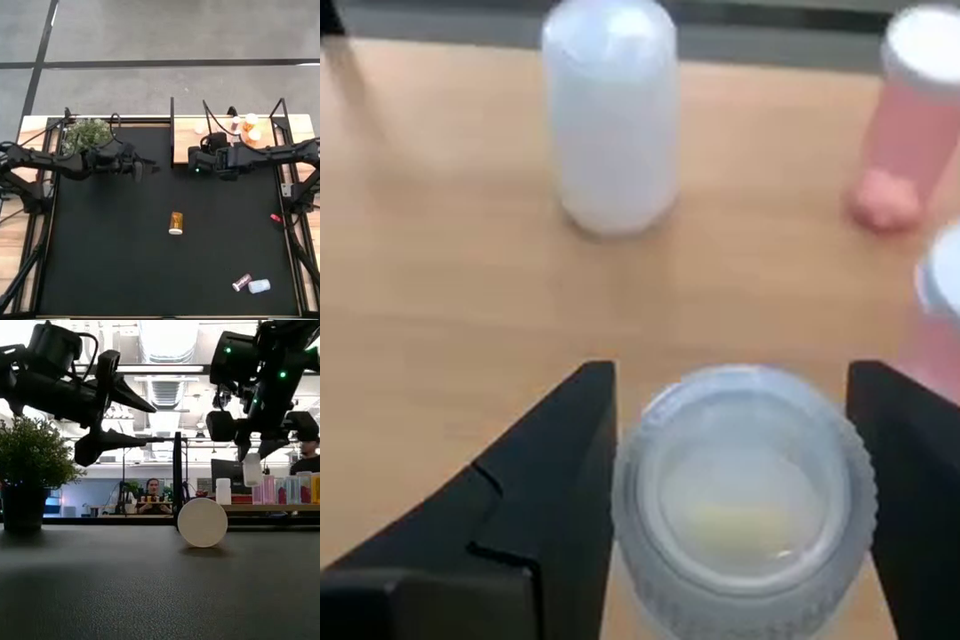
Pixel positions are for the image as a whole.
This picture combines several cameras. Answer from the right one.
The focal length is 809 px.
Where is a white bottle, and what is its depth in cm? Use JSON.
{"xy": [612, 107], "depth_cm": 19.0}
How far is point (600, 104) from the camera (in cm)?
19.0
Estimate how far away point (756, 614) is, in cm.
8.9
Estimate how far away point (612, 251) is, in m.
0.23
